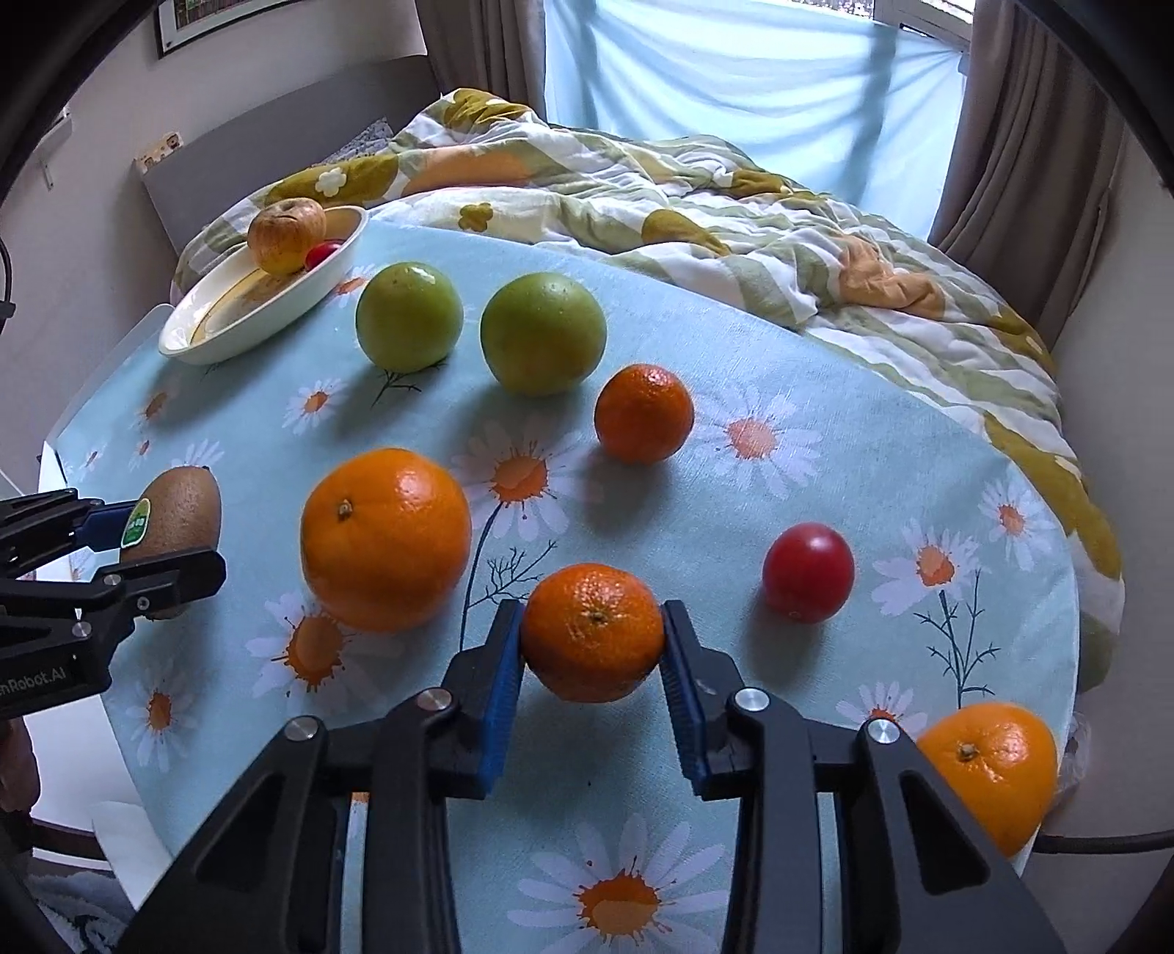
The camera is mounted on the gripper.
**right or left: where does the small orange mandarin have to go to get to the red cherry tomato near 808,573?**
Right.

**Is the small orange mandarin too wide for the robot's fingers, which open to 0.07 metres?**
Nope.

